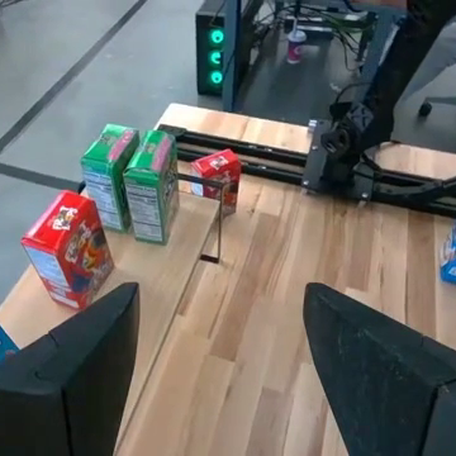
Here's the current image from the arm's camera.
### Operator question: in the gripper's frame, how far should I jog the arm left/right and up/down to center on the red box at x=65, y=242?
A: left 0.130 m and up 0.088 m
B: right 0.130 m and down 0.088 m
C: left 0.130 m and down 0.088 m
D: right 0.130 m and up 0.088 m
C

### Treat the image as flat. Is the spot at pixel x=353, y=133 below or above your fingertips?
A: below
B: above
B

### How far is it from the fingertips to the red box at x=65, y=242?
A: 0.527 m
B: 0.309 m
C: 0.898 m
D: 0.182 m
B

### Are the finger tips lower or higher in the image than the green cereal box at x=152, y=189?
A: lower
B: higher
A

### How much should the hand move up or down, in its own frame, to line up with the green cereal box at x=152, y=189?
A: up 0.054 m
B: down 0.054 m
B

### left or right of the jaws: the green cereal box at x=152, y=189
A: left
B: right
A

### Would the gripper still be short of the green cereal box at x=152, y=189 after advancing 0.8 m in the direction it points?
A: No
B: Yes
A

